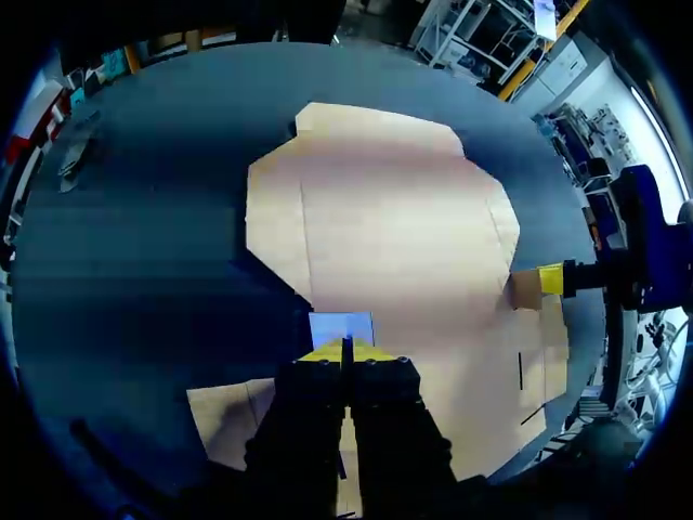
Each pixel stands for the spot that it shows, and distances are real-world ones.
Straight-line distance, the point at column 461, row 367 to the point at column 440, row 325: 1.7 inches.
The range from the camera to the point at column 402, row 208 is 6.7 inches.
For the point at column 461, row 367 versus the point at column 299, row 111, closer to the camera is the point at column 461, row 367.
The estimated depth of the point at column 440, row 325 from the camera is 5.9 inches.
The camera is separated from the point at column 347, row 141 by 6.9 inches.
The camera depth at the point at column 288, row 100 is 7.2 inches.
